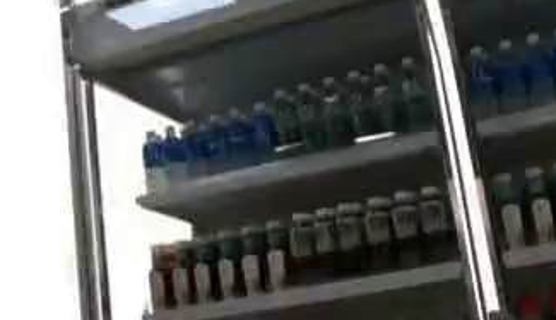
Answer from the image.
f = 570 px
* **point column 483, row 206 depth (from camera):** 3.9 feet
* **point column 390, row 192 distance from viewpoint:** 5.7 feet
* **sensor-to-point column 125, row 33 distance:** 5.4 feet
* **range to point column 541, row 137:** 4.6 feet
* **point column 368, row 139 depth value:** 5.1 feet
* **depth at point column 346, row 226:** 4.8 feet
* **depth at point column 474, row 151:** 4.1 feet
